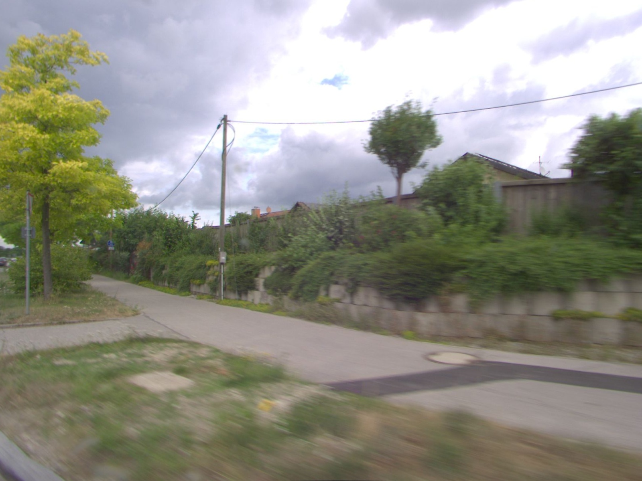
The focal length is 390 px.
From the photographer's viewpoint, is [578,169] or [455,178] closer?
[578,169]

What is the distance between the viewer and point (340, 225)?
12522 millimetres

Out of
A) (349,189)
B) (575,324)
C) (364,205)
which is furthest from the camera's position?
(349,189)

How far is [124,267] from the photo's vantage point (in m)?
31.6

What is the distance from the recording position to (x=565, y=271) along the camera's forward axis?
20.9ft

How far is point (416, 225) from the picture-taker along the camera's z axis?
365 inches

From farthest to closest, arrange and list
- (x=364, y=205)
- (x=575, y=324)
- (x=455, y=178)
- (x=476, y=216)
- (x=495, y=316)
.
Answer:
1. (x=364, y=205)
2. (x=455, y=178)
3. (x=476, y=216)
4. (x=495, y=316)
5. (x=575, y=324)

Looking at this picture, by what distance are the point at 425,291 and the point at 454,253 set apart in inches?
33.8

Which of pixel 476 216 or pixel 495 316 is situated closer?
pixel 495 316

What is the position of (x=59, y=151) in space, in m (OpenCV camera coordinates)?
(-6.70, -2.20, 10.43)

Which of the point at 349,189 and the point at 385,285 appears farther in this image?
the point at 349,189

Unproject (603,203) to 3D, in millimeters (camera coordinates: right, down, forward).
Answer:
(5594, -708, 7596)

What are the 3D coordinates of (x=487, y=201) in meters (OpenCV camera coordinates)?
(3.79, -0.85, 8.81)

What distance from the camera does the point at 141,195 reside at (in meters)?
14.0

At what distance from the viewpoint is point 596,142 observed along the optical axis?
7.42 meters

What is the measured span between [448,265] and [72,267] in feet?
44.7

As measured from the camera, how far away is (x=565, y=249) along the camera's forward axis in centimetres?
683

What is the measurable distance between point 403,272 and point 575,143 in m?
4.81

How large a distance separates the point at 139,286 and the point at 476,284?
19615 millimetres

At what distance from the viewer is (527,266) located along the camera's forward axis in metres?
6.65

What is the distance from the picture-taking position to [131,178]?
13.1 metres

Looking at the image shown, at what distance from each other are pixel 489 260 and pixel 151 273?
842 inches

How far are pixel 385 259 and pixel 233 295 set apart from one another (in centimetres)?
781
